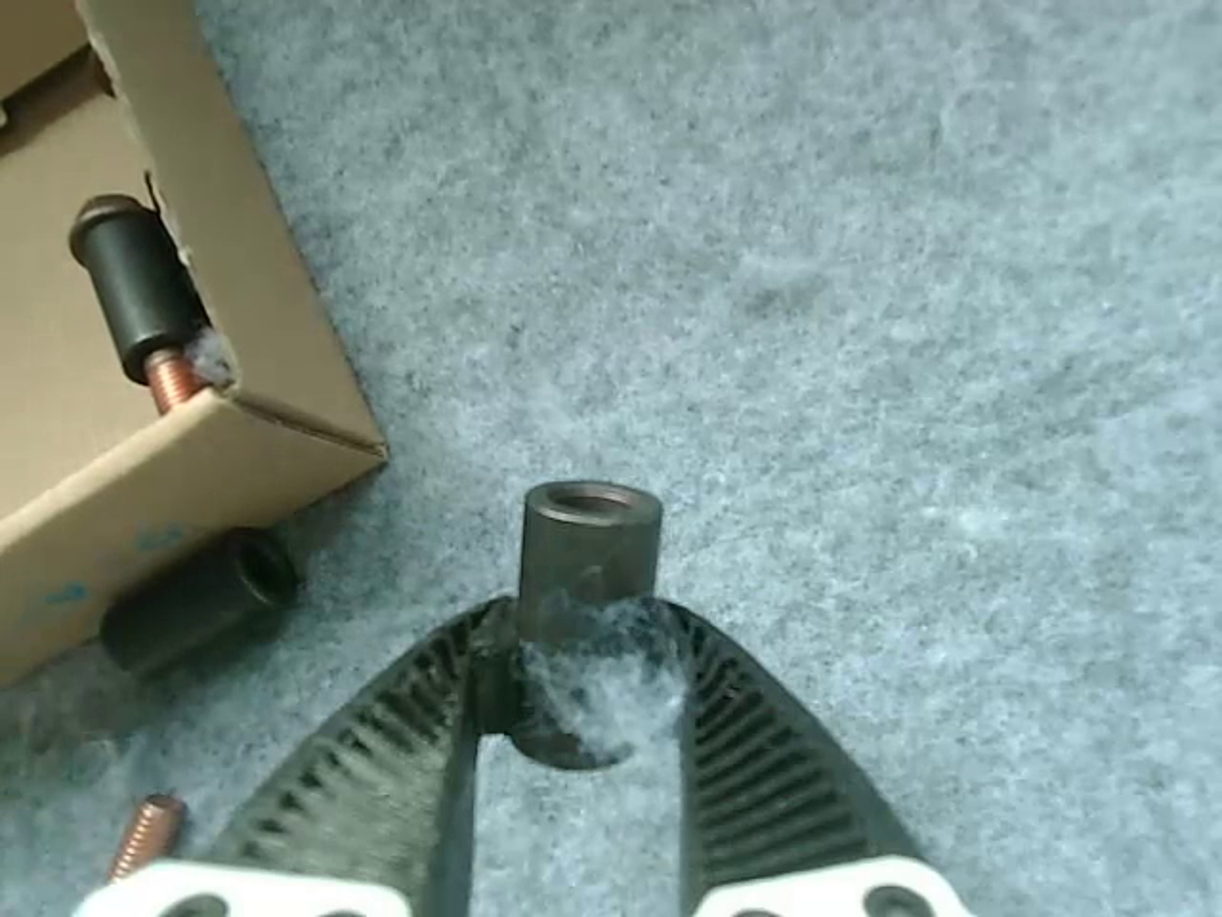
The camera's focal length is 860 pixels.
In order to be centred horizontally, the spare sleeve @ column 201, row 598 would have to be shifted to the right.
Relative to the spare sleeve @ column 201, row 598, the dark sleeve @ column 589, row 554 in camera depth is closer.
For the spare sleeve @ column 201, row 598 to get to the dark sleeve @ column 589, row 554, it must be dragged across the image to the right.
